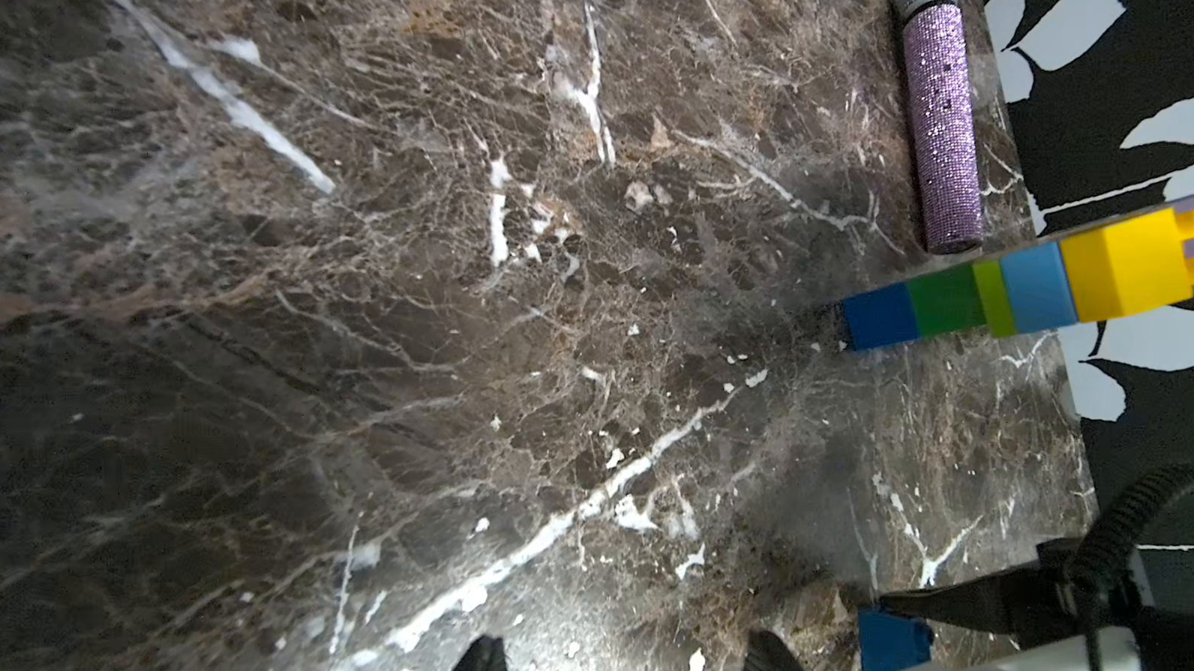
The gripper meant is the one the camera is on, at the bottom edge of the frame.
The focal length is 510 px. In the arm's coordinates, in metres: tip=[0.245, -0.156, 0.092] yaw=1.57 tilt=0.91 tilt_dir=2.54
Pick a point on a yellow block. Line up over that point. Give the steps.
Yellow block: pixel (1133, 274)
Spot straight below the gripper: (467, 593)
Gap right in the image ≈ 0.192 m
Gap up in the image ≈ 0.100 m
Image right, in the arm's axes = (cos(yaw), sin(yaw)) = (cos(1.57), sin(1.57)) = (0.001, 1.000)
Image up, in the arm's axes = (-sin(yaw), cos(yaw)) = (-1.000, 0.001)
Move = gap right × image right + gap up × image up = 0.192 × (0.001, 1.000) + 0.100 × (-1.000, 0.001) = (-0.100, 0.192) m
New position = tip + move = (0.245, -0.156) + (-0.100, 0.192) = (0.145, 0.036) m
Distance to move = √((-0.100)² + 0.192²) = 0.216 m
Lined up to begin with (within 0.02 m)? 0.216 ≥ 0.02, so no
